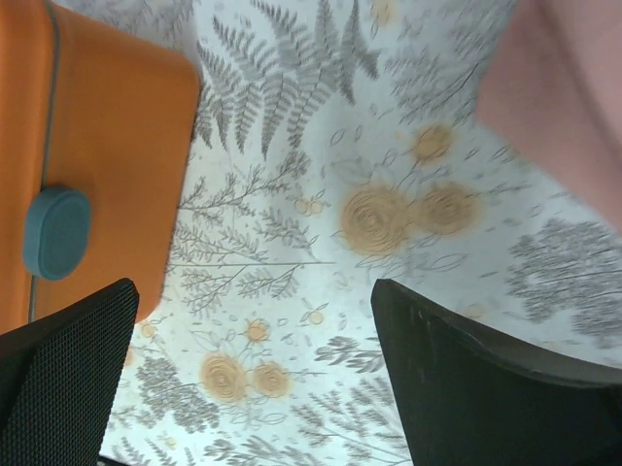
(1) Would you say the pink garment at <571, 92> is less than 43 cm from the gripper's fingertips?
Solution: Yes.
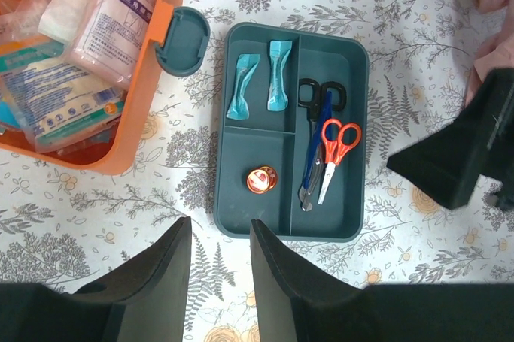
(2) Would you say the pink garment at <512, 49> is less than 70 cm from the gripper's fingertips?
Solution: Yes.
